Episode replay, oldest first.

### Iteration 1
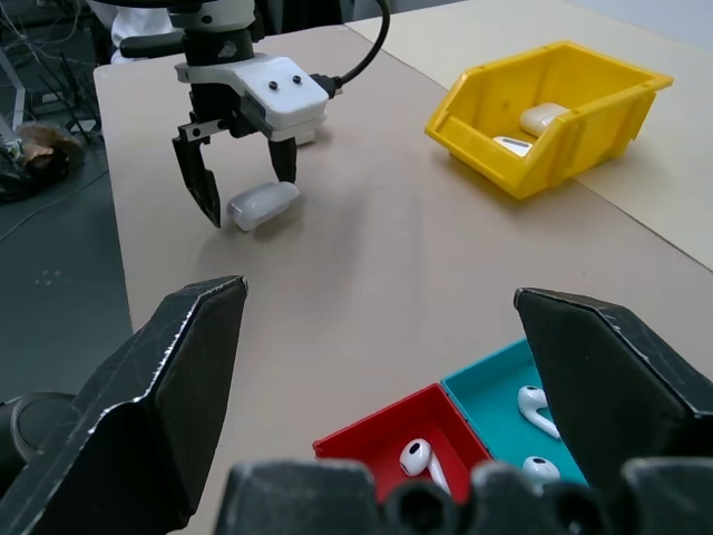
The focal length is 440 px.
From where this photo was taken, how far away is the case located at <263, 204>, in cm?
Approx. 36.6 centimetres.


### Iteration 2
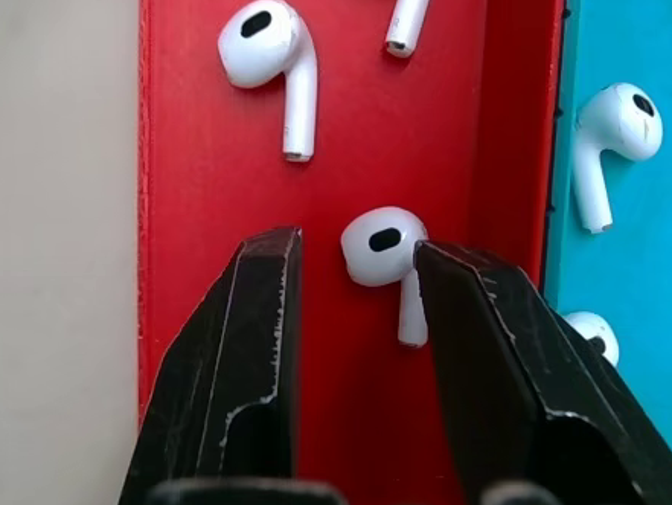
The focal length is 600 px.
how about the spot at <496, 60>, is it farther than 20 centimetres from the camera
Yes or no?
No.

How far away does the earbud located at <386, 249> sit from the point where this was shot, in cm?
Approx. 12.8 centimetres.

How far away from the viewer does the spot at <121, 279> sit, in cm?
Approx. 12.5 centimetres.


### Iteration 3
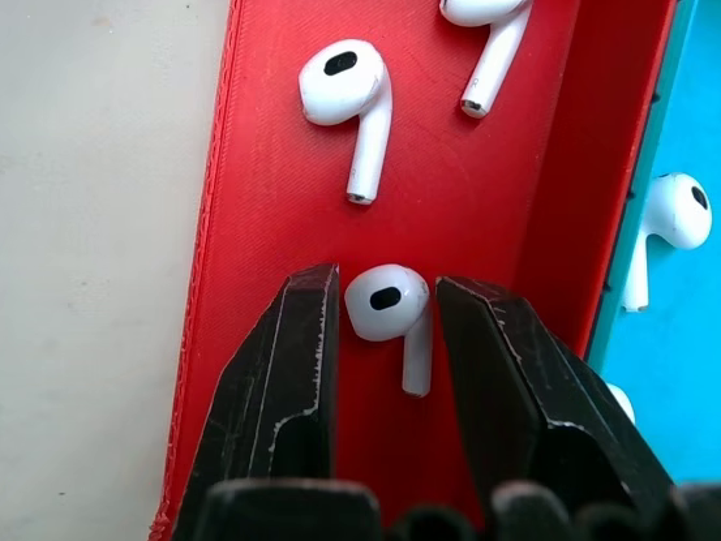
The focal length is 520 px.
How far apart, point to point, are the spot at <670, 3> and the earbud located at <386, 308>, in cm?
Approx. 7.4 centimetres.

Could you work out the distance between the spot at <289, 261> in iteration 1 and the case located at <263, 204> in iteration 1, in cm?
Approx. 5.6 centimetres.

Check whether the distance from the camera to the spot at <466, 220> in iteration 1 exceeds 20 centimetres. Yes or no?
Yes.

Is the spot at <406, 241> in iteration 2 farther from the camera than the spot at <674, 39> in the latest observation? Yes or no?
Yes.

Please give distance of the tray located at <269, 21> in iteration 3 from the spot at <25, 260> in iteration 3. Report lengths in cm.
Approx. 7.4 centimetres.

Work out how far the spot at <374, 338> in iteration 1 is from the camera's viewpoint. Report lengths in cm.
Approx. 29.3 centimetres.

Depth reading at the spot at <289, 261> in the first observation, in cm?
Approx. 34.9 centimetres.

